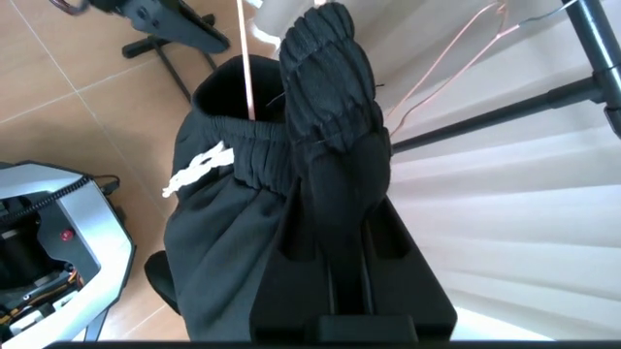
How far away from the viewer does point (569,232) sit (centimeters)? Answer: 86.5 cm.
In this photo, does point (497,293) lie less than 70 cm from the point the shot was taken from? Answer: No.
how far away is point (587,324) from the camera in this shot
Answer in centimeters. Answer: 98.1 cm.
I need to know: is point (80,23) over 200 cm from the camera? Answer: No.
